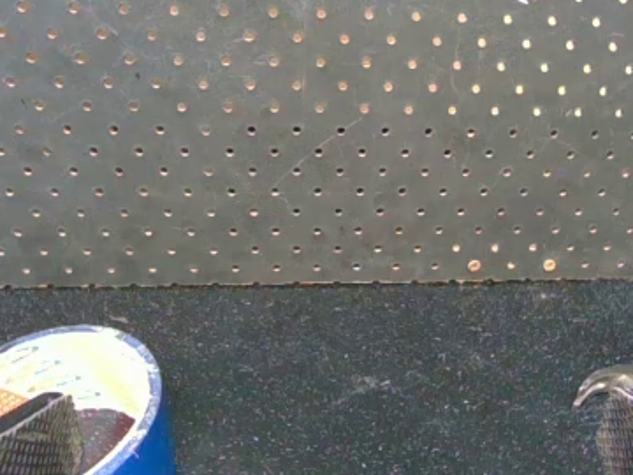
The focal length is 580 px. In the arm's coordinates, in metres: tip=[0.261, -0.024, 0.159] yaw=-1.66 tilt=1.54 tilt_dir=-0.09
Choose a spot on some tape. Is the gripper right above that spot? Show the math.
Tape: at (102, 366)
Going straight down, the gripper lands: below the image
Error right in the image ≈ -0.107 m
Error up in the image ≈ 0.122 m
Image right, in the arm's axes = (cos(yaw), sin(yaw)) = (cos(-1.66), sin(-1.66)) = (-0.089, -0.996)
Image up, in the arm's axes = (-sin(yaw), cos(yaw)) = (0.996, -0.089)
Move = error right * image right + error up * image up = -0.107 * (-0.089, -0.996) + 0.122 * (0.996, -0.089) = (0.131, 0.096) m
Target = tip + move = (0.261, -0.024) + (0.131, 0.096) = (0.392, 0.072) m
Distance to move = sqrt(0.131^2 + 0.096^2) = 0.162 m
Lined up (within 0.02 m)? 0.162 >= 0.02, so no
